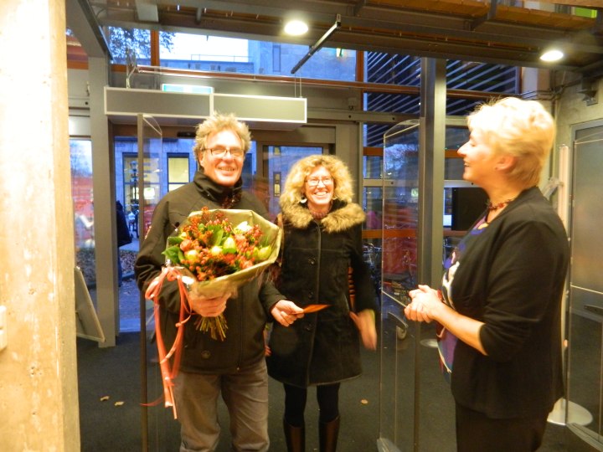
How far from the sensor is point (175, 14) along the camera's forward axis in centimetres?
317

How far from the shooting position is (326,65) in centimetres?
506

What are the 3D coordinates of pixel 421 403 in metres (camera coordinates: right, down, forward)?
(0.87, 1.29, 3.04)

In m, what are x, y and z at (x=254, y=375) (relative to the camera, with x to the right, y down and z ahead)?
(-0.19, 0.61, 1.72)

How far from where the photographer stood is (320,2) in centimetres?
282

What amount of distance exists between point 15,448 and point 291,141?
419 centimetres

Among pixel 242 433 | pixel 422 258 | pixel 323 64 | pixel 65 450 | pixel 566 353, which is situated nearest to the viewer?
pixel 65 450

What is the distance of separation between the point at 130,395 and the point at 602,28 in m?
4.55

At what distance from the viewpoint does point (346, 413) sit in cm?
294

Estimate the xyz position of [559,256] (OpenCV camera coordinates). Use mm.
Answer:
(660, 78, 1075)

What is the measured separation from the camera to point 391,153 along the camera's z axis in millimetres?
2668

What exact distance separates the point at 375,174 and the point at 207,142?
3.91 metres

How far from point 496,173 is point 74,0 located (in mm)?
3039

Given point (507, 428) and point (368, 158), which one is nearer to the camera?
point (507, 428)

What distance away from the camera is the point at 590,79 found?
4.48 metres

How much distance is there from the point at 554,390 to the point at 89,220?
4.42 m

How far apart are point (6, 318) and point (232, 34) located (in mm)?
2725

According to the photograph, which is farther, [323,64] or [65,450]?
[323,64]

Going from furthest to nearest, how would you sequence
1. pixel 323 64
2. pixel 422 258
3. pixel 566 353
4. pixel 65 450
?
1. pixel 323 64
2. pixel 566 353
3. pixel 422 258
4. pixel 65 450

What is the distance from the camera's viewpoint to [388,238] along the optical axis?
267 centimetres

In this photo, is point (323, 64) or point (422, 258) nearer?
point (422, 258)

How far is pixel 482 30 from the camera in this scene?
3170mm

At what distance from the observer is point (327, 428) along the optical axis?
201 cm
